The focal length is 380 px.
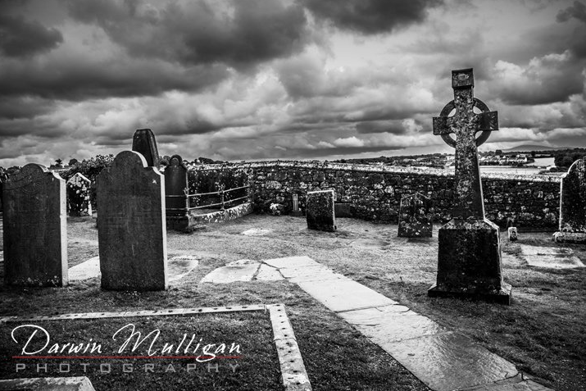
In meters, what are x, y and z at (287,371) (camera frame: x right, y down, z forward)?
(-0.04, 1.26, 2.74)

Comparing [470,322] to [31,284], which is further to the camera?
[31,284]

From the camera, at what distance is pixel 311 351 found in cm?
314

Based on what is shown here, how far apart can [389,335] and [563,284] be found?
3.37m

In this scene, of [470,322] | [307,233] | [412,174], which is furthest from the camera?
[412,174]

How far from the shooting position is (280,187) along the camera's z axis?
557 inches

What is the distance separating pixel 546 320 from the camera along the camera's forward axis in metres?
3.85

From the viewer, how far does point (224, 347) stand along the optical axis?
3.16 metres

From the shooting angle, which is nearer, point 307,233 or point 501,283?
point 501,283

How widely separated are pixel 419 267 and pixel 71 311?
16.8ft

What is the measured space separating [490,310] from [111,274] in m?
4.69

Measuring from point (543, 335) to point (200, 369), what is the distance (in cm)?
304

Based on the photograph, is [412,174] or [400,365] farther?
[412,174]

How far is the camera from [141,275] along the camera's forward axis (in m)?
5.10

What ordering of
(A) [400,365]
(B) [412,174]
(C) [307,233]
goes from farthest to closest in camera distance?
(B) [412,174], (C) [307,233], (A) [400,365]

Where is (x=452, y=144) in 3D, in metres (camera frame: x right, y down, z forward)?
(2.05, -0.65, 4.89)

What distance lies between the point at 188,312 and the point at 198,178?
1212cm

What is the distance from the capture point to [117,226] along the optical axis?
5.15 metres

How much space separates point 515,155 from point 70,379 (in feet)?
77.6

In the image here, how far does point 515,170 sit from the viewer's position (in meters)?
13.4

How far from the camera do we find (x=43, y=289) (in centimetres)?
517

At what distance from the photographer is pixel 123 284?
513 centimetres

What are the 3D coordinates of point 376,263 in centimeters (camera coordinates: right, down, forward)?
(149, 121, 684)
